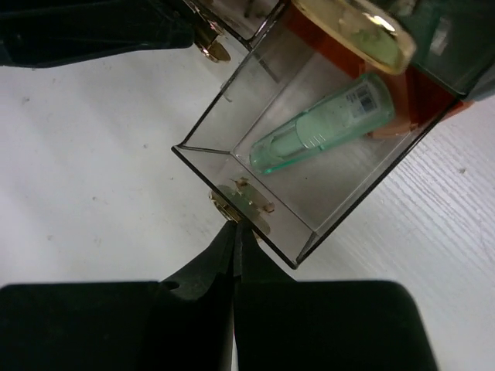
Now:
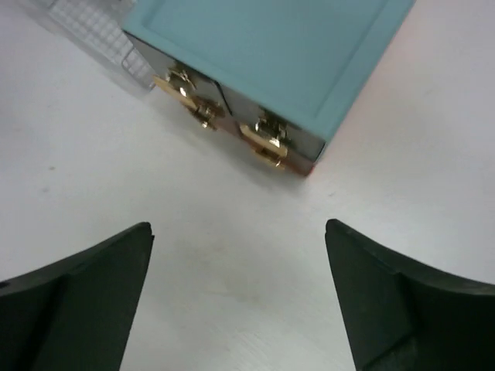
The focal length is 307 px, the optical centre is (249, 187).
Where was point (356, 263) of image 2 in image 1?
on the gripper
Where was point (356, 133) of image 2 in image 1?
out of view
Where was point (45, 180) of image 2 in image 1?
[19, 93]
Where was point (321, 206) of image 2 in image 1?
[426, 202]
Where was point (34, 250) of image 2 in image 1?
[5, 185]
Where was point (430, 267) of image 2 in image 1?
on the gripper
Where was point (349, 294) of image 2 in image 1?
on the gripper
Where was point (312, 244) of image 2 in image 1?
[393, 263]
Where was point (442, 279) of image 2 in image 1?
on the gripper
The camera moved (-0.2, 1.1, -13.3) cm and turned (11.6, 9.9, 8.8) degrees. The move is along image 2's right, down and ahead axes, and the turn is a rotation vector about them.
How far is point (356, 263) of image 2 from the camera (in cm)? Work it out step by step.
In image 1: it moves with the camera, so can't triangulate
Estimated depth ≈ 10.8 cm
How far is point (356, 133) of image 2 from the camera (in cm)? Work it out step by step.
In image 1: out of view, so can't triangulate
Estimated depth ≈ 32.1 cm
